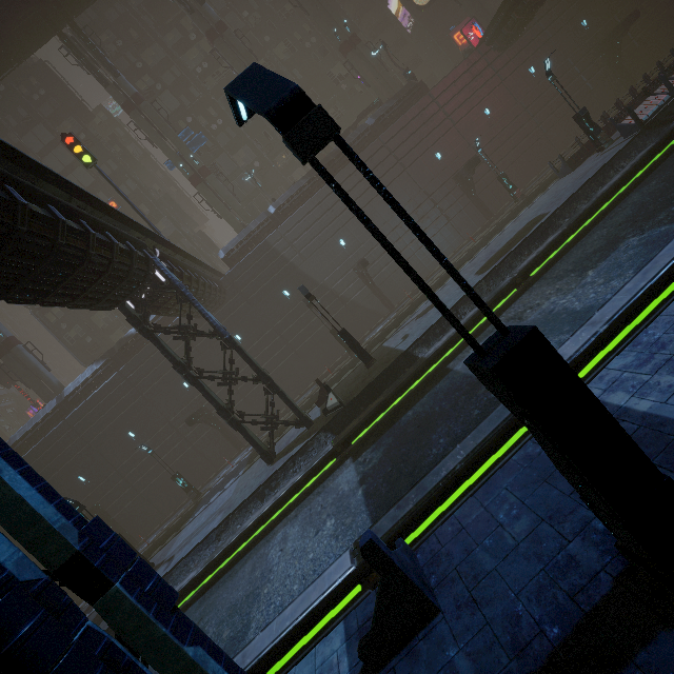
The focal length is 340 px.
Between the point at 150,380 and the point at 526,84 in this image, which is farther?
the point at 526,84

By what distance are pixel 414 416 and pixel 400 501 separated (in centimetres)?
491

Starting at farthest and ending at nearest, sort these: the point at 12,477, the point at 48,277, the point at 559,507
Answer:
the point at 48,277 → the point at 559,507 → the point at 12,477

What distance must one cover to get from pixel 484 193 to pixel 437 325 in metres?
21.6

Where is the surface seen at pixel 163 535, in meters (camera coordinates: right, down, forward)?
(-11.76, 13.47, 22.88)

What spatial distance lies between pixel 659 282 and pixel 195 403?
29.8 metres

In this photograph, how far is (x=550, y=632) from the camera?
3176 millimetres

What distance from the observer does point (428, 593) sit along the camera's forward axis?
13.8ft

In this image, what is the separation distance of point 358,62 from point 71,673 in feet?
141

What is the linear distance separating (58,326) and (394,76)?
156 feet

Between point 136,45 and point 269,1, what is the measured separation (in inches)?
633

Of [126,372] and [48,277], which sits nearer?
[48,277]

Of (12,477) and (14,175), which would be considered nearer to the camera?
(12,477)

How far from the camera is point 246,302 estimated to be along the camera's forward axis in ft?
95.2

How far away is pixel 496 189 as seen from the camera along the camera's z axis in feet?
100

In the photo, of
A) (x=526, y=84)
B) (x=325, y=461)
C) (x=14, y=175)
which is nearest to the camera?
(x=14, y=175)

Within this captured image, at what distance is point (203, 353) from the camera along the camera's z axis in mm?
29078

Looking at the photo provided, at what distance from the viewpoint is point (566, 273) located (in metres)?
12.1

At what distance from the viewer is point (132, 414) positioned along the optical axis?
2856cm

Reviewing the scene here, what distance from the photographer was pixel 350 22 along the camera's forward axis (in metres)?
38.5

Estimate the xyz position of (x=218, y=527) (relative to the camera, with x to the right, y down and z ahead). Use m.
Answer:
(-5.24, 8.41, 14.91)

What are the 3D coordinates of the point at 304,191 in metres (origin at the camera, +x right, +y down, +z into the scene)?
(-2.85, -12.93, 29.88)

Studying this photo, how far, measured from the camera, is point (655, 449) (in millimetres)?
3807
